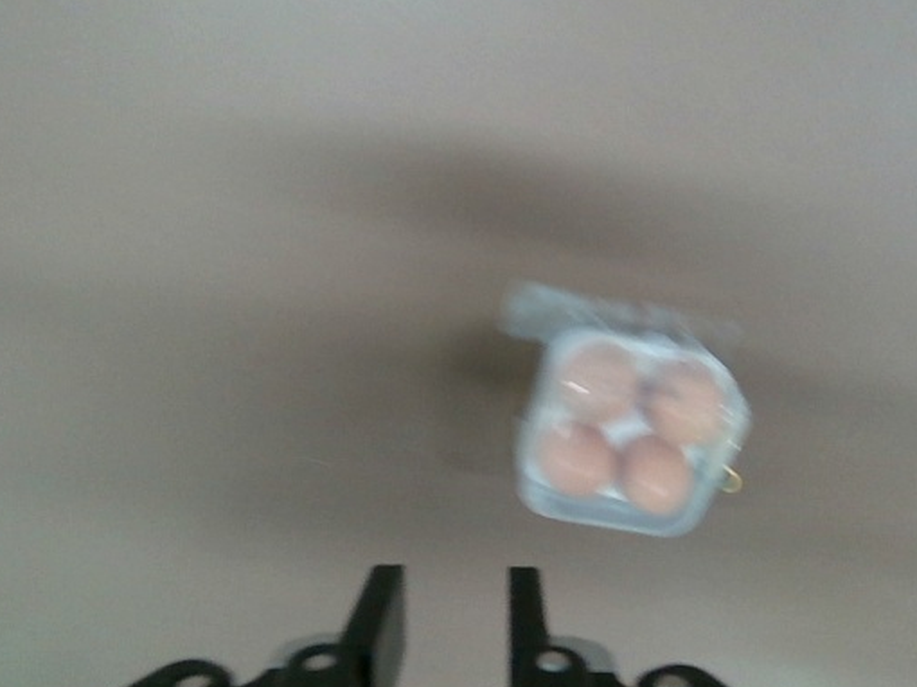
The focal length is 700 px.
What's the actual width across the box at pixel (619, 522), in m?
0.114
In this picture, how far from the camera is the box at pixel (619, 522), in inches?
15.5
